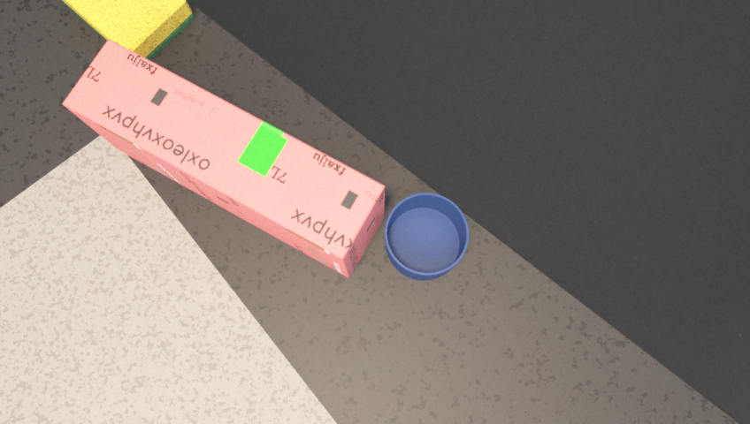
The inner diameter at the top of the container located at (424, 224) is 2.1 inches.
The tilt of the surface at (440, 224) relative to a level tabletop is 0°.
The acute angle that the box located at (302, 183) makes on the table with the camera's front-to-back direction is 60°.
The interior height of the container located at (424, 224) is 1.3 inches.
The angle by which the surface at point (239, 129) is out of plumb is 90°.
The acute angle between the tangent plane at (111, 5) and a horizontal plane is 0°.
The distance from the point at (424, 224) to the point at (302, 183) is 4.5 inches.
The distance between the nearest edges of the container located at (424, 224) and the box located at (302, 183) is 0.2 inches.
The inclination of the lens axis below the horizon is 77°.
